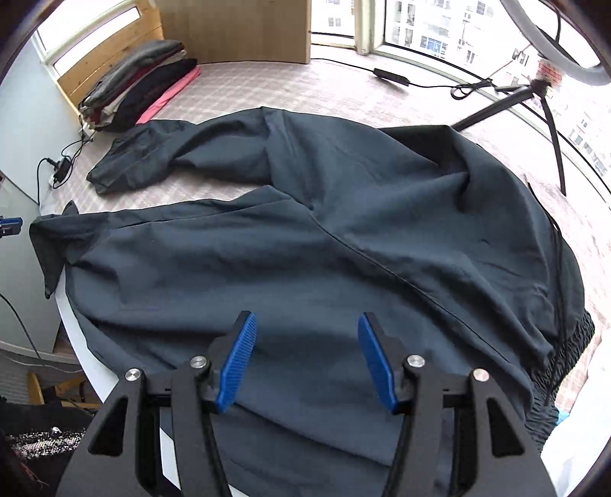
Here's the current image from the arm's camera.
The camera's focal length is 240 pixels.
Farther one, the spot at [434, 312] or the spot at [109, 265]?
The spot at [109, 265]
distance from camera to the spot at [291, 228]? Measure in cm.
18.3 cm
For this photo, is the spot at [322, 241] or the spot at [125, 122] closer to the camera?
The spot at [322, 241]
What is the depth value of the spot at [435, 250]? Measure in cm.
16.7 cm
